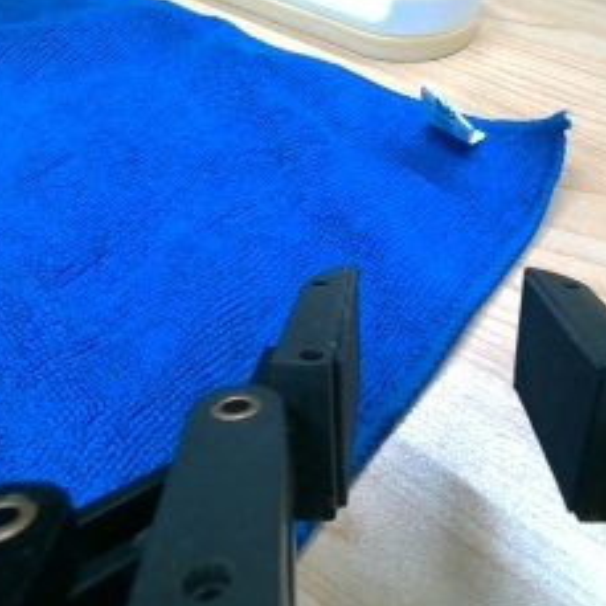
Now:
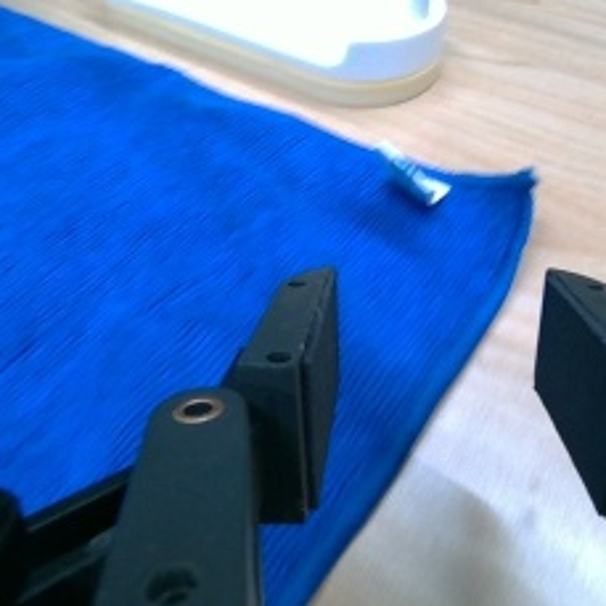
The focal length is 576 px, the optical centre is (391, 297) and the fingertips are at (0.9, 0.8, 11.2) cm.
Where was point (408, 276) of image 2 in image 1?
[447, 208]
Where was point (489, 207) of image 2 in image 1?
[522, 151]
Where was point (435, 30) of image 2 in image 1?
out of view
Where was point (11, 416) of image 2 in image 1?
[90, 311]
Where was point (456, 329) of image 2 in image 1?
[490, 255]
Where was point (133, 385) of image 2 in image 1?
[197, 289]
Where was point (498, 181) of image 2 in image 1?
[533, 126]
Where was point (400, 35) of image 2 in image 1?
out of view
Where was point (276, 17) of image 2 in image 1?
out of view
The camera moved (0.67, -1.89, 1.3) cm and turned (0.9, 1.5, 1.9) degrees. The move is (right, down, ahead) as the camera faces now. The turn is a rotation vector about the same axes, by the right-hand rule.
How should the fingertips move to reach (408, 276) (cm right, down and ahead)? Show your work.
Same point in image 1: (447, 208)
Lens distortion: small
With the camera's turn undone = (447, 208) rotated by (-0.9, -1.5, -1.9) degrees = (429, 216)
Disparity in y = 216 - 276 = -60 px
Pixels from centre = 216 - 297 = -81 px
Depth = (focal length * move down - pixels from centre * move ahead) / disparity = (576 * (-1.89) - (-81) * 1.3) / (-60) = (-1088.64 - (-105.3)) / (-60) = -983.34 / (-60) = 16.4 cm
Right of the camera = (x - centre x) * depth / focal length = (408 - 391) * 16.4 / 576 = 0.5 cm
Down from the camera = (y - centre y) * depth / focal length = (276 - 297) * 16.4 / 576 = -0.6 cm
From the fingertips = (right, down, depth) - fingertips = (0.5, -0.6, 16.4) - (0.9, 0.8, 11.2) = (-0.4, -1.4, 5.2) cm
Would closing now pinch that exact spot? no
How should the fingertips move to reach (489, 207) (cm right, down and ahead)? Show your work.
Same point in image 1: (522, 151)
Lens distortion: small
With the camera's turn undone = (522, 151) rotated by (-0.9, -1.5, -1.9) degrees = (501, 157)
Disparity in y = 157 - 207 = -50 px
Pixels from centre = 157 - 297 = -140 px
Depth = (focal length * move down - pixels from centre * move ahead) / disparity = (576 * (-1.89) - (-140) * 1.3) / (-50) = (-1088.64 - (-182)) / (-50) = -906.64 / (-50) = 18.1 cm
Right of the camera = (x - centre x) * depth / focal length = (489 - 391) * 18.1 / 576 = 3.1 cm
Down from the camera = (y - centre y) * depth / focal length = (207 - 297) * 18.1 / 576 = -2.8 cm
From the fingertips = (right, down, depth) - fingertips = (3.1, -2.8, 18.1) - (0.9, 0.8, 11.2) = (2.2, -3.6, 6.9) cm
Would closing now pinch that exact spot? no
